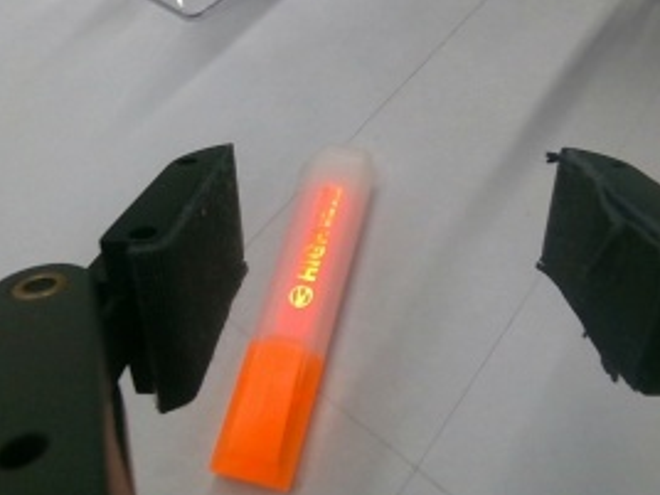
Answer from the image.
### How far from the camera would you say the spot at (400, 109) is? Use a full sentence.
The spot at (400, 109) appears at a camera distance of 225 mm.

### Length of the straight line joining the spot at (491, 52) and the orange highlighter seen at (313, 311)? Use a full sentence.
A string stretched from the spot at (491, 52) to the orange highlighter seen at (313, 311) would measure 149 mm.

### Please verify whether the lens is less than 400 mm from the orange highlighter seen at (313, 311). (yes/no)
Yes

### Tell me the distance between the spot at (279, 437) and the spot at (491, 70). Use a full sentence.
The direct distance between the spot at (279, 437) and the spot at (491, 70) works out to 177 mm.

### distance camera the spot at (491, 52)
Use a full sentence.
From where the picture was taken, the spot at (491, 52) is about 237 mm away.

